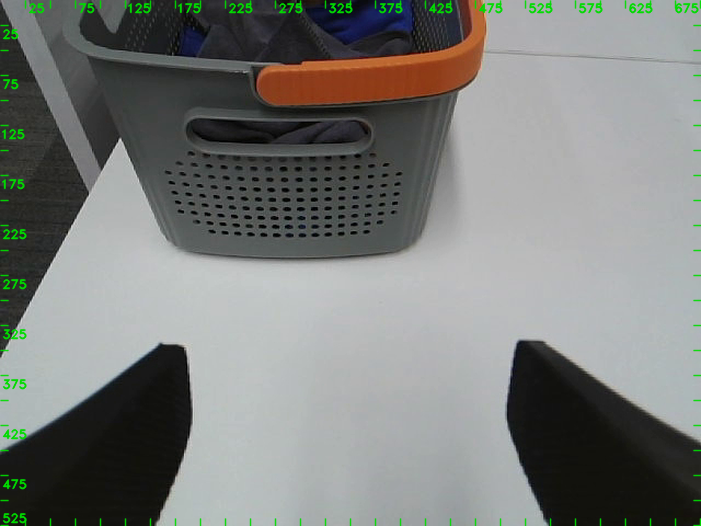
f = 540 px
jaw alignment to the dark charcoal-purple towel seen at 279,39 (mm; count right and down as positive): [-55, -67]
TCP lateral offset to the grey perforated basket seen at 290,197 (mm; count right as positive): -38
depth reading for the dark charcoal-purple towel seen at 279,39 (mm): 484
